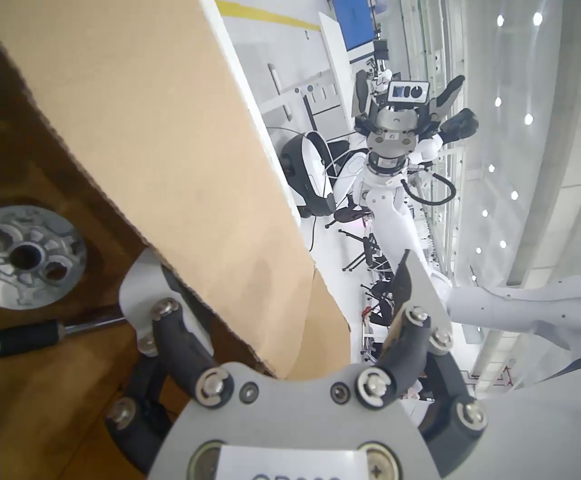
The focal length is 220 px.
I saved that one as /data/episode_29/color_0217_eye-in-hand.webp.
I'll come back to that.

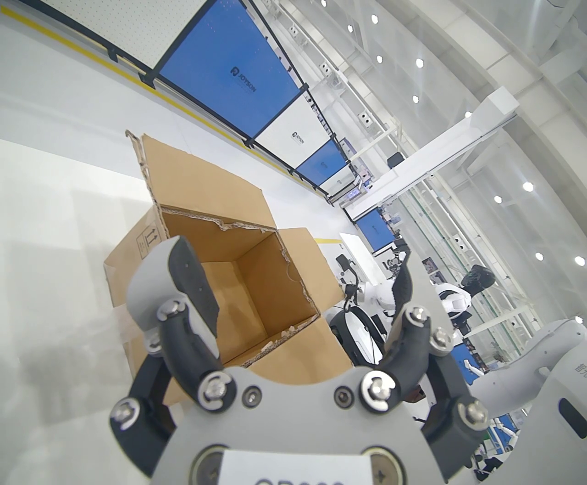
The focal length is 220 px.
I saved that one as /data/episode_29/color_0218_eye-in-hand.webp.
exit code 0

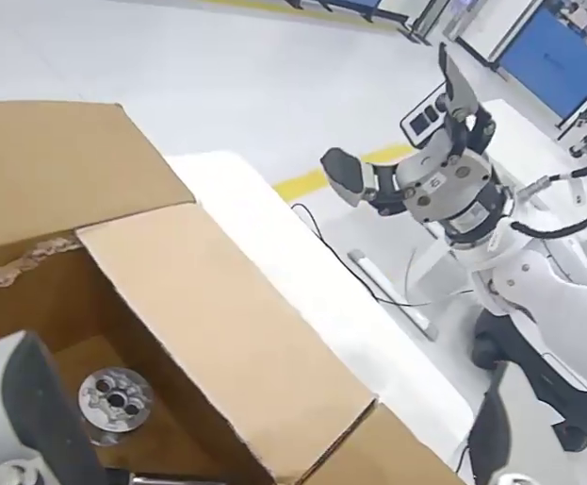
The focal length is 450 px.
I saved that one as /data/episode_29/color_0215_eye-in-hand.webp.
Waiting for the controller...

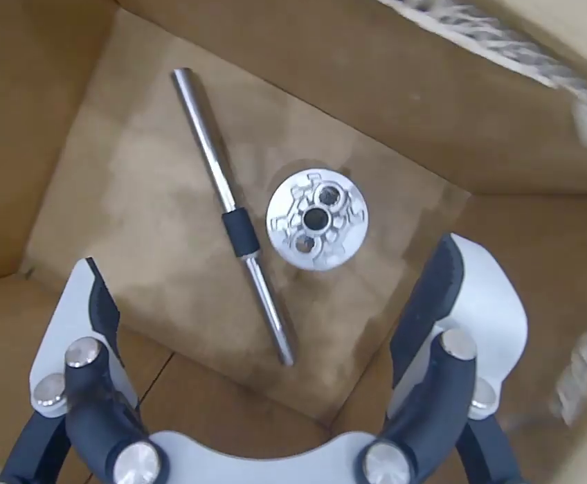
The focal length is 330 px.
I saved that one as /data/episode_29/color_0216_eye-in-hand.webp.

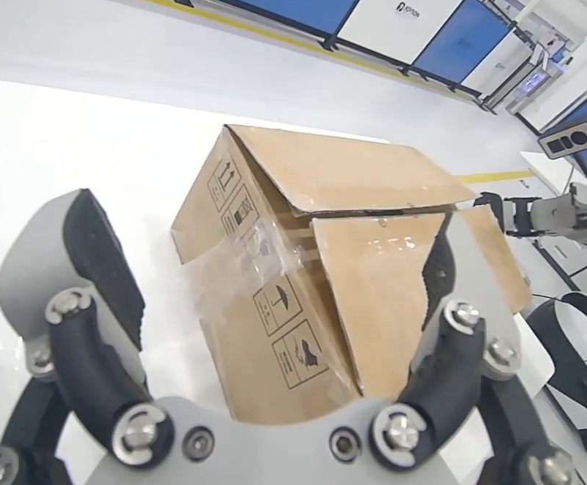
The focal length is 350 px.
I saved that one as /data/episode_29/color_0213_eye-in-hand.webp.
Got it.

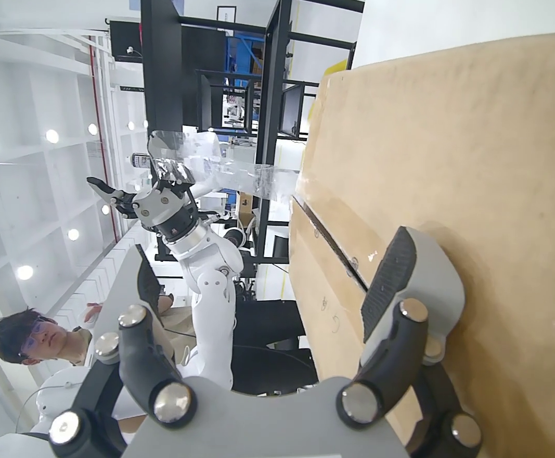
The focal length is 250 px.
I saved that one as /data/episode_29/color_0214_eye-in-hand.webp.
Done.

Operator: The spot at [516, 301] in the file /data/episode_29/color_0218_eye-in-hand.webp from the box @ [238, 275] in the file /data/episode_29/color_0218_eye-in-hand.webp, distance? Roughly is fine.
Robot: About 8.7 m.
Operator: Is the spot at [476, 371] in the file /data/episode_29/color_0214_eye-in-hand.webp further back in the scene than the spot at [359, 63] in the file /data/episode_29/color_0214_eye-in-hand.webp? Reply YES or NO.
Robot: NO
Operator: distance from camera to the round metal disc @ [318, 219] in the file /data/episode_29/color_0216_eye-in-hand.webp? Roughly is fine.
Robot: It's about 0.2 m away.
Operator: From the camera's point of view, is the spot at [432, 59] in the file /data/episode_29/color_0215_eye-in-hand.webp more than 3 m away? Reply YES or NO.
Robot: YES
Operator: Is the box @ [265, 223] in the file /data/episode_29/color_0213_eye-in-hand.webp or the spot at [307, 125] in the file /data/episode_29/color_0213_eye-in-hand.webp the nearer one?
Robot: The box @ [265, 223] in the file /data/episode_29/color_0213_eye-in-hand.webp is closest.
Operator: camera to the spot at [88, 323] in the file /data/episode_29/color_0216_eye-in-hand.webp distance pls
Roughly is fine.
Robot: That's 0.1 m.
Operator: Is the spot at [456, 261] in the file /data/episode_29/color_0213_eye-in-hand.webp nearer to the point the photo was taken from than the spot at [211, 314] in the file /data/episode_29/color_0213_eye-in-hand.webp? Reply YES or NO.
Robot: YES
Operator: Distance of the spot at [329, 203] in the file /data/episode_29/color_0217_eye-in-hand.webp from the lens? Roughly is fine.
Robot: It's about 1.9 m away.
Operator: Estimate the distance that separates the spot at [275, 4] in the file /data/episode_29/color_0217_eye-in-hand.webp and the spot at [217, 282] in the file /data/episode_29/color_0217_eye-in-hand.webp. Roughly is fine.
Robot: approx 3.2 m
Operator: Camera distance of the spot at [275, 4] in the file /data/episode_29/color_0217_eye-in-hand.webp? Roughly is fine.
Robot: Roughly 2.1 m.
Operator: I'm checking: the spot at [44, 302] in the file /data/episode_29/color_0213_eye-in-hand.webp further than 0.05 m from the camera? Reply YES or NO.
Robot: YES
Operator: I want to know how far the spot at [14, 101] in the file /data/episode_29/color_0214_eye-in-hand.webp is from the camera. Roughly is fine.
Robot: It's 3.1 m away.
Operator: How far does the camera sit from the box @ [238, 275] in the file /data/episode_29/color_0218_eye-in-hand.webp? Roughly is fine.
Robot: Roughly 0.6 m from the viewpoint.
